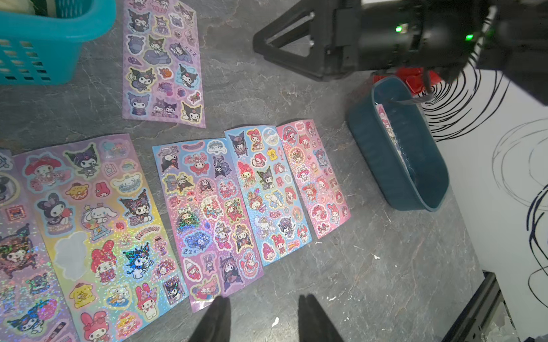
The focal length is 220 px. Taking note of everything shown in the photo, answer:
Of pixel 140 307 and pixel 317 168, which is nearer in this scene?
pixel 140 307

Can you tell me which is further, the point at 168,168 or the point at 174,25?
the point at 174,25

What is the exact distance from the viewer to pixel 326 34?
20.3 cm

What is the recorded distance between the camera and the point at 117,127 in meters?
0.225

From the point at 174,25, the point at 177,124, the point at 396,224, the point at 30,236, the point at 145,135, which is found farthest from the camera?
the point at 396,224

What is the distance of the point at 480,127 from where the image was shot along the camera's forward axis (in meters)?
0.630

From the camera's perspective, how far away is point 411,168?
0.525 metres

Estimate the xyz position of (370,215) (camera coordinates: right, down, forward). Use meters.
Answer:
(0.176, 0.077, 0.418)

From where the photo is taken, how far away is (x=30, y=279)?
0.524 ft

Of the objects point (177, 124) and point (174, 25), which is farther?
point (174, 25)

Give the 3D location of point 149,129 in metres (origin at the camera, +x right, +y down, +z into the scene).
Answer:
(-0.138, -0.043, 0.242)

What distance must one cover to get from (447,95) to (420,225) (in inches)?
15.88

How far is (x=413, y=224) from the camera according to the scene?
48.7 cm

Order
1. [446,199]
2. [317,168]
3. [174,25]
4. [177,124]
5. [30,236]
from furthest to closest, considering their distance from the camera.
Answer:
[446,199]
[317,168]
[174,25]
[177,124]
[30,236]

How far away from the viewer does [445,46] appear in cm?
20.8

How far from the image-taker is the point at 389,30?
208 mm

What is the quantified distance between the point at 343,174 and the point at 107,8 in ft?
1.202

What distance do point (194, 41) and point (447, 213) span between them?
0.674 m

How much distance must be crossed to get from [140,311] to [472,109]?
0.841m

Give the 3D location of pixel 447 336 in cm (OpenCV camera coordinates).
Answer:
(34.0, 30.5, 44.8)

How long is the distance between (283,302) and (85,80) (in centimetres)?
31.9

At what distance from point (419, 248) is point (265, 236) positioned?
0.371m

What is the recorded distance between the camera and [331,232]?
0.354m
